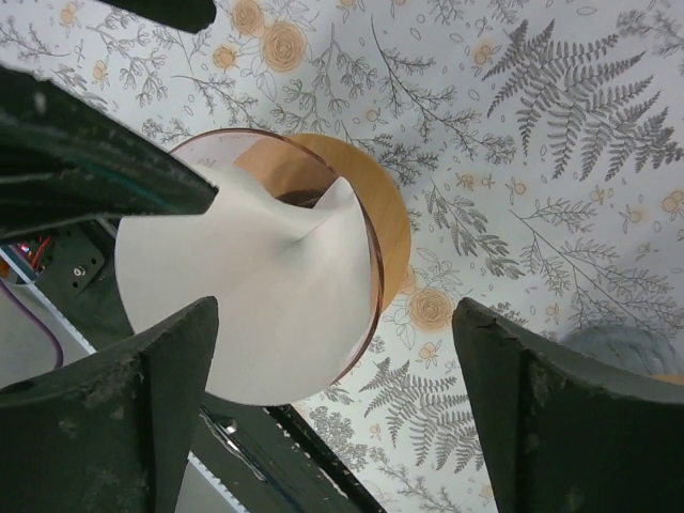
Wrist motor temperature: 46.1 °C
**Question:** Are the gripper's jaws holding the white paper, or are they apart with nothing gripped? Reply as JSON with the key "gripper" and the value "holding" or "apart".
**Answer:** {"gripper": "apart"}

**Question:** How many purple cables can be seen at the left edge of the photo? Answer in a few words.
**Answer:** One purple cable

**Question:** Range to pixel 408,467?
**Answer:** about 42.1 cm

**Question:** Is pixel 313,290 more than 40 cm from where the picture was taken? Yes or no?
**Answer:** no

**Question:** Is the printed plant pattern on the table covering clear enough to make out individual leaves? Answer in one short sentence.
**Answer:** Yes, the individual leaves can be made out clearly.

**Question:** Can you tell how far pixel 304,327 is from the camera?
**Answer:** about 16.6 cm

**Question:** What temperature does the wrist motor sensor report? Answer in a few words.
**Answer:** 46.1 °C

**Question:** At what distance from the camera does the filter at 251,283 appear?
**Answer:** about 16.7 cm

